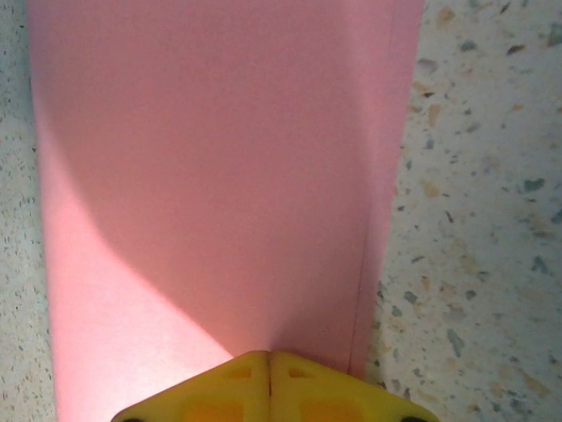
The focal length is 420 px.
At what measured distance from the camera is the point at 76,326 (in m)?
0.147

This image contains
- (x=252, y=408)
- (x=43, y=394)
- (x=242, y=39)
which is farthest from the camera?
(x=43, y=394)

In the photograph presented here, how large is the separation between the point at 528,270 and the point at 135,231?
3.79 inches

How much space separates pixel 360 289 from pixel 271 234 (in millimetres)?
22

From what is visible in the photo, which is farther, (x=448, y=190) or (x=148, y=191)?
(x=148, y=191)

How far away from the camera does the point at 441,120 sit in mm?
67

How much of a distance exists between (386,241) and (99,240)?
0.095 metres

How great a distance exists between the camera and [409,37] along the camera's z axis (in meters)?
0.068

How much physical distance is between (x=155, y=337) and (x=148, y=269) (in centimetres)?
2.1

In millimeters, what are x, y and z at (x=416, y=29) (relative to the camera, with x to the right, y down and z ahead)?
(22, -29, 67)

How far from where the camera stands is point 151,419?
2.47 inches

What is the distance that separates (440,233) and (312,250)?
0.083ft

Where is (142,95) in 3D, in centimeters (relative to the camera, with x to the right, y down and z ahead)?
(-3.7, -3.0, 10.8)

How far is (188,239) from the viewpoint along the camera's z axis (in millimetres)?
105

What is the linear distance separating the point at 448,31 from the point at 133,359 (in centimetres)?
12.1

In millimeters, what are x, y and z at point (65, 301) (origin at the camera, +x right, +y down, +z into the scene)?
(-80, 33, 149)

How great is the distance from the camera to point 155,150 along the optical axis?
10.8cm

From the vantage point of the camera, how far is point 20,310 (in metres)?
0.183

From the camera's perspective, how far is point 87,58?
0.121 m

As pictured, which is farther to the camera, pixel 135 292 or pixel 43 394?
pixel 43 394

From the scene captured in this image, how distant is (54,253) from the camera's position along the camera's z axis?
0.149 metres

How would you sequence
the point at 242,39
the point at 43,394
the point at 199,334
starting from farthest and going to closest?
the point at 43,394, the point at 199,334, the point at 242,39

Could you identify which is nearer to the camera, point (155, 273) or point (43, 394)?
point (155, 273)
